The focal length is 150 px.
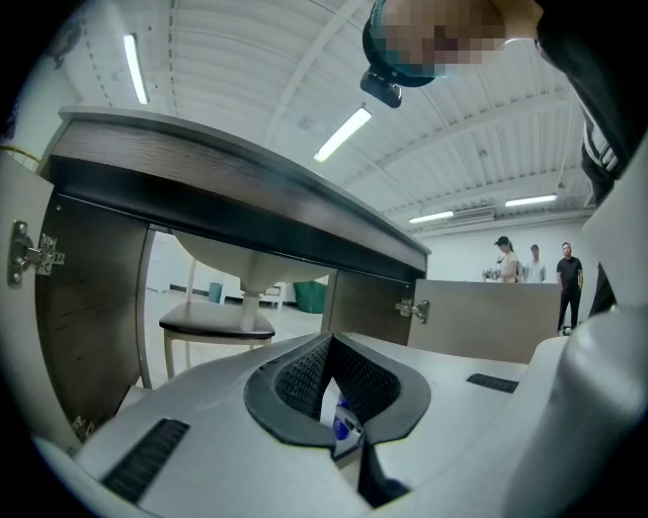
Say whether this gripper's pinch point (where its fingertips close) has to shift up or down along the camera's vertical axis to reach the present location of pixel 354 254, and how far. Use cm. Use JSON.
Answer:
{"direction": "up", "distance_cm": 5.9}

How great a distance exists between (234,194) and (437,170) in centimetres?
324.2

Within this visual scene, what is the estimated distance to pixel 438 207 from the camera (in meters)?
3.106

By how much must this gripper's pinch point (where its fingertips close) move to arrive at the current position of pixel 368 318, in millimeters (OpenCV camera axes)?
(135, 155, 388)

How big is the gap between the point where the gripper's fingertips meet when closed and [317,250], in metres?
0.114

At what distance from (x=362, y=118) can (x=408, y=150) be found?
3.310 feet

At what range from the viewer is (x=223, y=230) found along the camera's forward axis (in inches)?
5.44

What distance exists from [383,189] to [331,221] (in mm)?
3507

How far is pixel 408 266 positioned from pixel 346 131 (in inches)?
86.89

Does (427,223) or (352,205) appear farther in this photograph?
(427,223)

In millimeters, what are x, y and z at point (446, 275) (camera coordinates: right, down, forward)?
(3350, 494, 3639)

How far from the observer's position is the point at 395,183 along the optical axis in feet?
9.272

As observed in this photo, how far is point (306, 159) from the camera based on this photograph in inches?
106.11

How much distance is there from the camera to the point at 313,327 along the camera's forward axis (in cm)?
189.9

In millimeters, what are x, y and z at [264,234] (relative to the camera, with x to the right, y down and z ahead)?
(-69, -27, 162)

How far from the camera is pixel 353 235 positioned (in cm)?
22.3

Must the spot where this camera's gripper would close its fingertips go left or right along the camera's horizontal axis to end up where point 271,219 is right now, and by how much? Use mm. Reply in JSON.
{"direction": "left", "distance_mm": 68}

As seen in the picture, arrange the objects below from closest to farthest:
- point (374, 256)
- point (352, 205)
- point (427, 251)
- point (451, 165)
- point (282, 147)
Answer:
point (352, 205), point (374, 256), point (427, 251), point (451, 165), point (282, 147)

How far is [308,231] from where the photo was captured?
18.6cm

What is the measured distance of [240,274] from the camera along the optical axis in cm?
28.4

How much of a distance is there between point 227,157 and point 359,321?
22.33 inches

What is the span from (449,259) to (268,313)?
4640 millimetres

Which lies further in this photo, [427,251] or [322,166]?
[322,166]

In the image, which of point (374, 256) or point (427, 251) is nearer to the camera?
point (374, 256)

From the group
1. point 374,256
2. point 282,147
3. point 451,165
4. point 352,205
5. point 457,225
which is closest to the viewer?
point 352,205

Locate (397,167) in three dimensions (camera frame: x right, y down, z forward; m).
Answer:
(1.284, -1.650, 2.387)

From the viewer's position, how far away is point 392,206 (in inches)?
145.37
